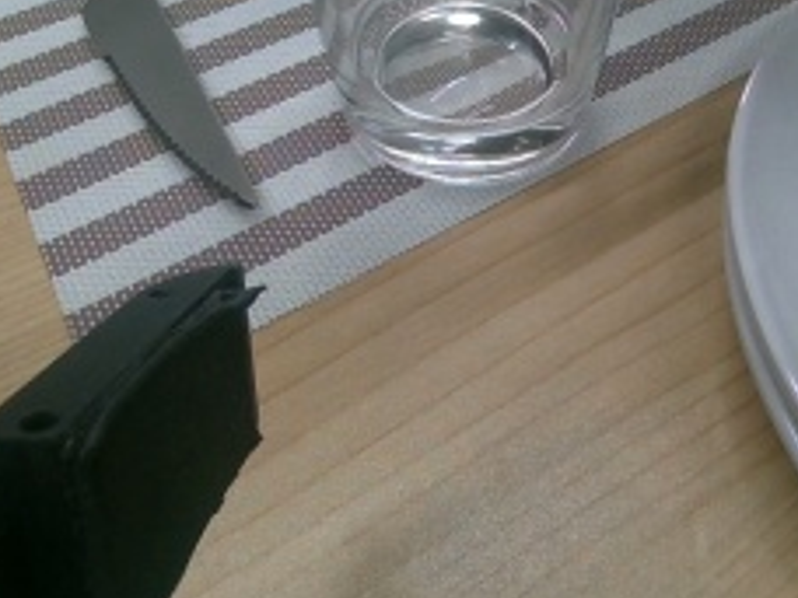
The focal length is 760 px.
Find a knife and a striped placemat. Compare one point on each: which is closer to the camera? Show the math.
Knife: at (131, 29), depth: about 20.9 cm
Striped placemat: at (131, 222), depth: about 17.7 cm
Comparison: 17.7 < 20.9
Closer to the camera: striped placemat
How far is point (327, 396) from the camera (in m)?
0.15
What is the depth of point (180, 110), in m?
0.19
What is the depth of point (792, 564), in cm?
13.2
